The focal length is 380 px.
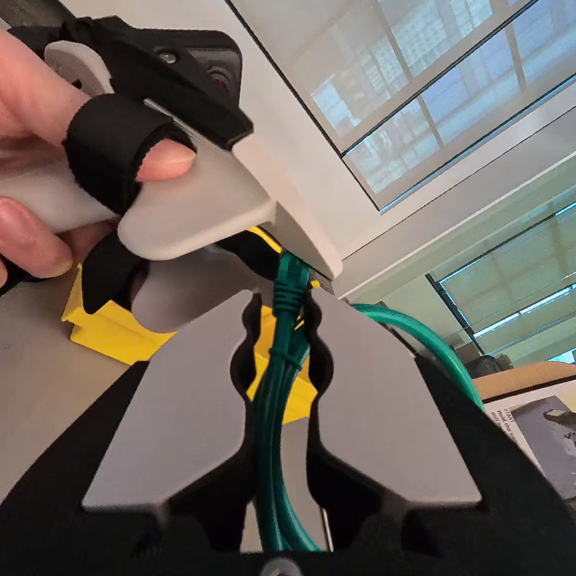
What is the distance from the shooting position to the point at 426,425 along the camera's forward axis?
0.249ft

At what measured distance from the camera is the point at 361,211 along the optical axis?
355.8 centimetres

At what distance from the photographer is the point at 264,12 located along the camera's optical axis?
2.478 meters

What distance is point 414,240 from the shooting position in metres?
3.505

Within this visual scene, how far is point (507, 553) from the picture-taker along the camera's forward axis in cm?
5.4

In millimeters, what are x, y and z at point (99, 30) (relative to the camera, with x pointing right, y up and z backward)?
(-67, 91, -144)

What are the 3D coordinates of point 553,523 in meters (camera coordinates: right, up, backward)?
(0.042, -0.038, -0.058)

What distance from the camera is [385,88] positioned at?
2.919 meters

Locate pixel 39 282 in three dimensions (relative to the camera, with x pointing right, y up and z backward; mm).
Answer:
(-207, 3, -319)

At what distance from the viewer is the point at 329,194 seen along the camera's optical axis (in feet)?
11.103

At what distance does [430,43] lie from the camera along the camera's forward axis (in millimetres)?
2772

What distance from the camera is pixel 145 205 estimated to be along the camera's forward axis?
123 millimetres

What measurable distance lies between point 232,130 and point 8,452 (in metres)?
0.246

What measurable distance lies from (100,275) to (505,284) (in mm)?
5415
